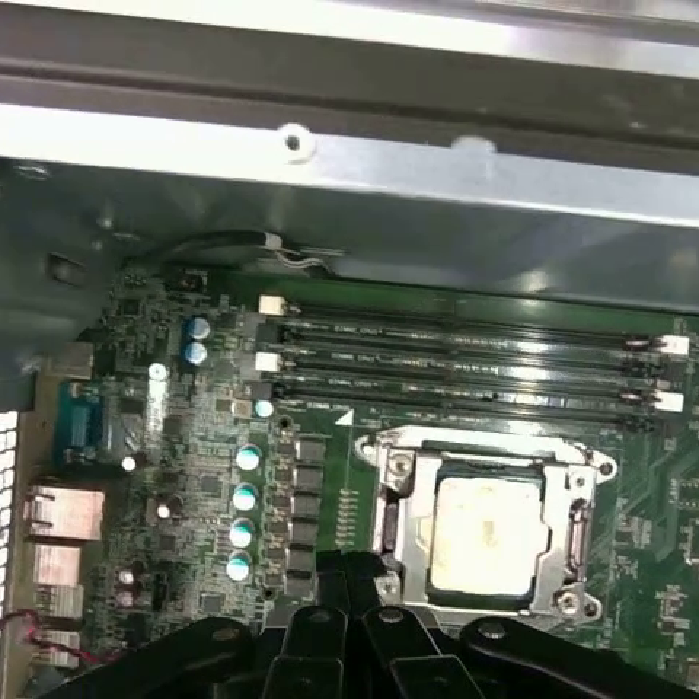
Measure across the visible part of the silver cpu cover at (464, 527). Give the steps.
True span ≈ 8.2 cm
Endpoints: (375, 520), (589, 538)
Apparent span = √((589 - 375)² + (538 - 520)²) = 215 px
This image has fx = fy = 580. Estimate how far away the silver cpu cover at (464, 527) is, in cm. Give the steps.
Distance from the camera = focal length × true span / apparent span = 580 × 8.2 / 215 = 22.1 cm
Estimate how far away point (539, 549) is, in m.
0.218
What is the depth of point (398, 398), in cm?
22.2
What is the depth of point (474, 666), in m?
0.107
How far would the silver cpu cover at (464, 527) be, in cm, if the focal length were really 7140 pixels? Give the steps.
Distance from the camera = focal length × true span / apparent span = 7140 × 8.2 / 215 = 272.3 cm
